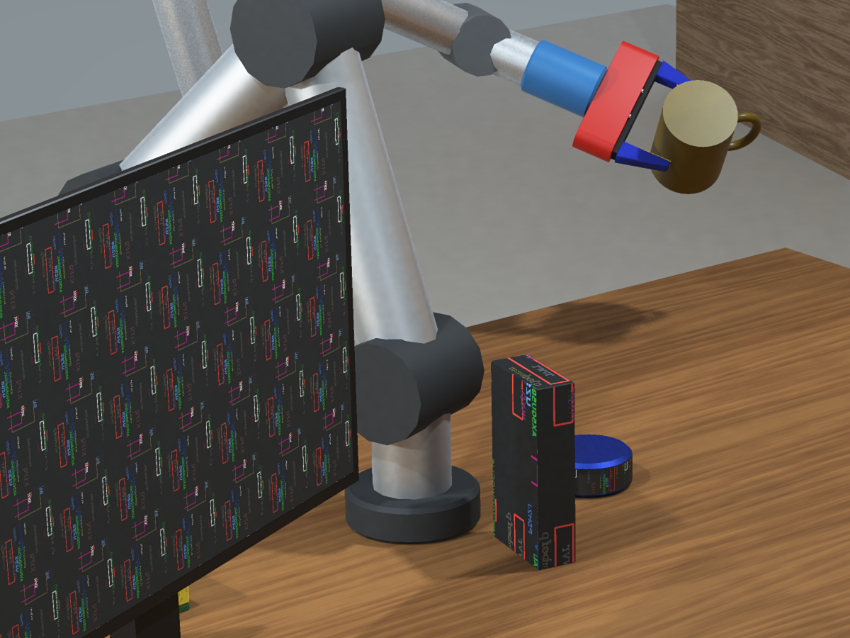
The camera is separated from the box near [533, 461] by 7.6 ft.
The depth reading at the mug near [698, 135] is 9.1 ft.
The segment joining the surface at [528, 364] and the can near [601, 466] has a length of 0.6 ft.
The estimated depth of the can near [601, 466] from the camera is 8.1 ft.
